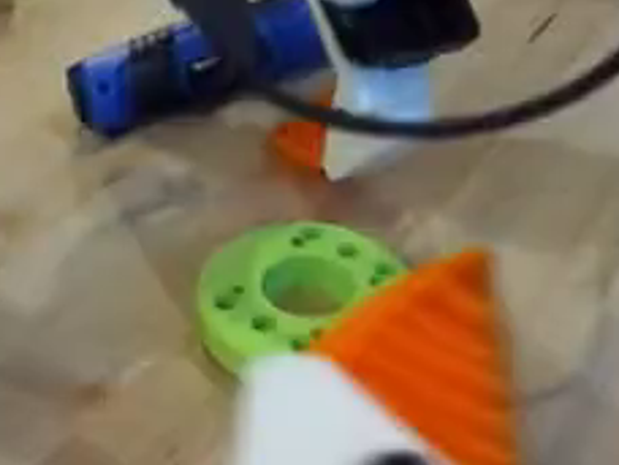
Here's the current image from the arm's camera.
Query: Please tell me the depth of the screwdriver @ (175, 63) as seen from the camera.
A: 97 centimeters
B: 52 centimeters
Result: B
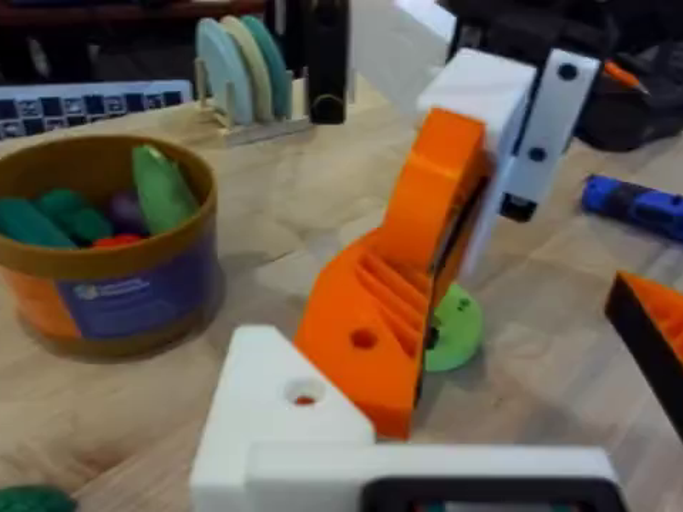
Query: Please tell me the depth of the point at (312, 113) as seen from the camera.
A: 94 centimeters
B: 58 centimeters
C: 36 centimeters
D: 22 centimeters
Result: C
